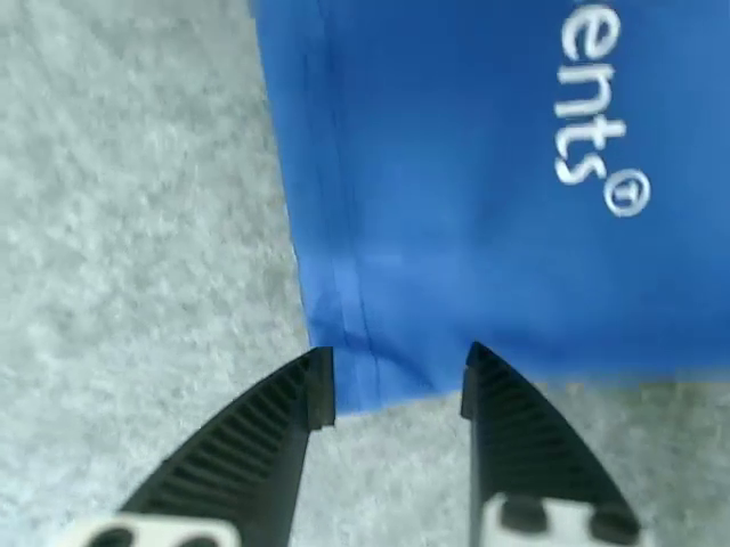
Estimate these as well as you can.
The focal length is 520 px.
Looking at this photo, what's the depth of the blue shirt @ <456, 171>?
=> 15.1 cm
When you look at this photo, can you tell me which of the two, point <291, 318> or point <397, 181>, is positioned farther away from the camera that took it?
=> point <291, 318>
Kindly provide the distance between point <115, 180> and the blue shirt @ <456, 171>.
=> 9.9 cm
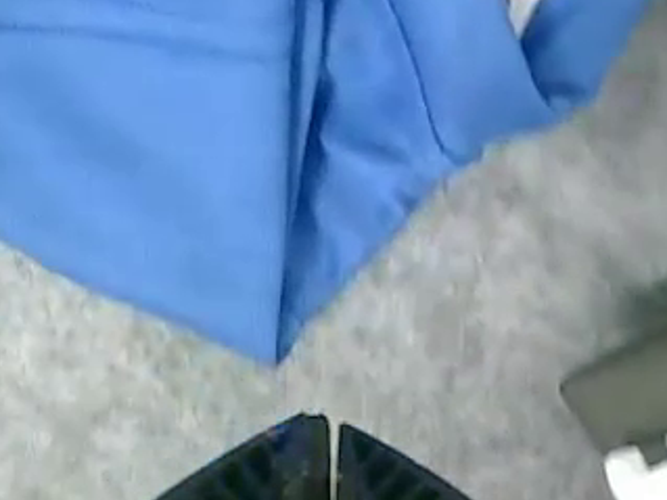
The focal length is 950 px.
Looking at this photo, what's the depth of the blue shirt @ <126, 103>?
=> 17.3 cm
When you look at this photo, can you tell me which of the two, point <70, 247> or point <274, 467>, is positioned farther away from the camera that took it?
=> point <70, 247>
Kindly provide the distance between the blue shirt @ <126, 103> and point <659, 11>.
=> 9.8 cm
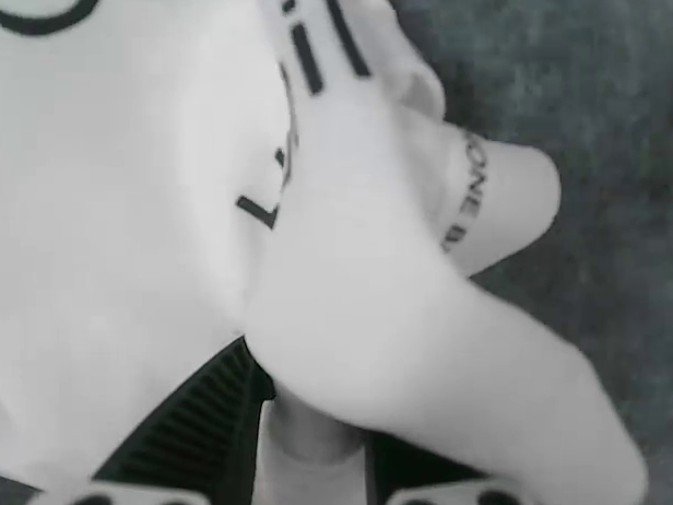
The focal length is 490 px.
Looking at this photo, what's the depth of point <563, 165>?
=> 13.1 cm
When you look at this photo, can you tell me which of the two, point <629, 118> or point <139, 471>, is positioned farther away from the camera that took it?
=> point <629, 118>
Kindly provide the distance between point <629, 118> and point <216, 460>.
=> 12.5 cm
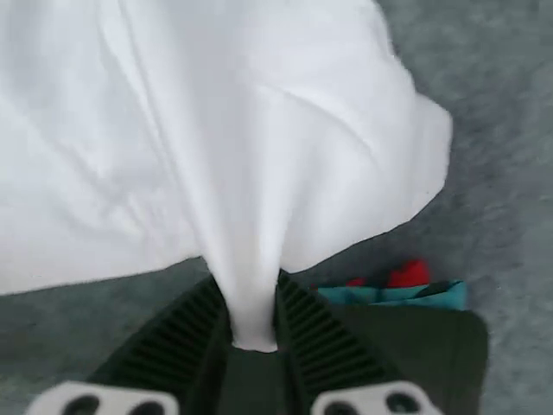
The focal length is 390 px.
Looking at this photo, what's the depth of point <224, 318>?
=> 10.7 cm
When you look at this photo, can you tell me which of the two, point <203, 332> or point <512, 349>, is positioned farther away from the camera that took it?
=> point <512, 349>
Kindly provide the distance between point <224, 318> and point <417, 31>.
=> 19.9 cm
